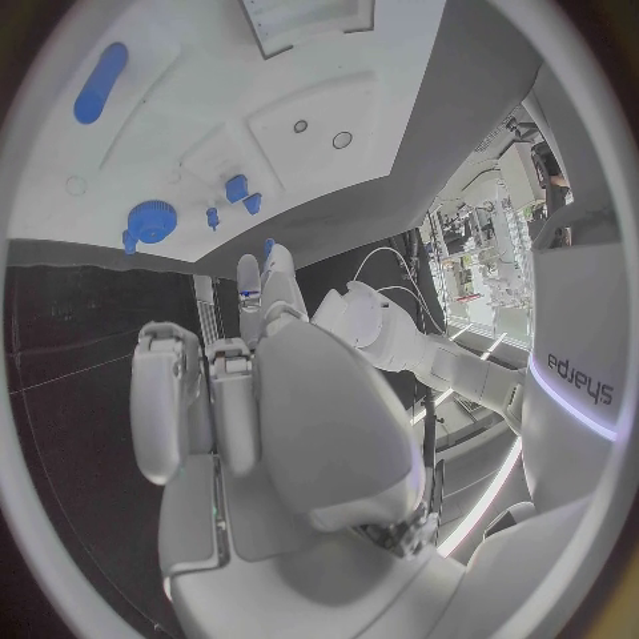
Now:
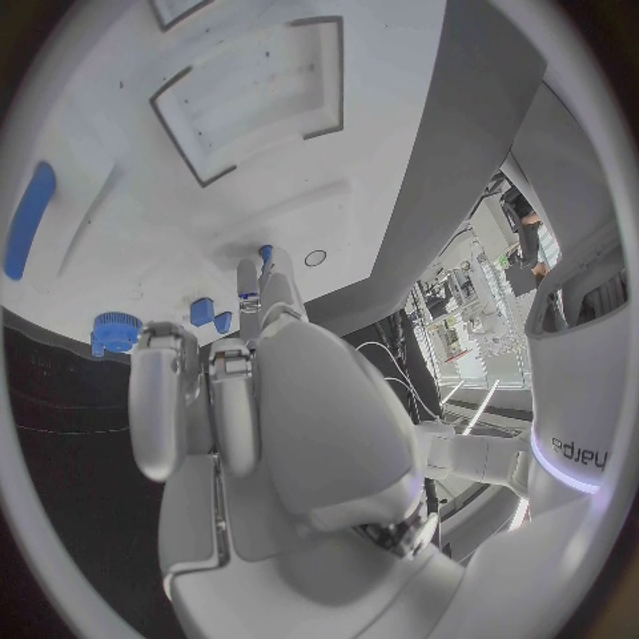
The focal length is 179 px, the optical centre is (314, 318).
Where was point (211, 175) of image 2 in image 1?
[272, 50]
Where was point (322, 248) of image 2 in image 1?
[349, 130]
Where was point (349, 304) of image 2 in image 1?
[368, 205]
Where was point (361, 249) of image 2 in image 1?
[383, 142]
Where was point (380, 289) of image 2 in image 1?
[398, 194]
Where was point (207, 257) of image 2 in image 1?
[248, 131]
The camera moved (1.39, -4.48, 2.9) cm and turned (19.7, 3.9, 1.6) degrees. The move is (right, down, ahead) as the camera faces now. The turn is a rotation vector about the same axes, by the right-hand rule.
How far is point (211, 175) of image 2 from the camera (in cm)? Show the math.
Same point in image 1: (272, 50)
Lens distortion: too large to triangulate
Estimated depth ≈ 6.2 cm
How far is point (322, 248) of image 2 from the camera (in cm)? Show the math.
Same point in image 1: (349, 130)
Lens distortion: too large to triangulate
Estimated depth ≈ 16.8 cm
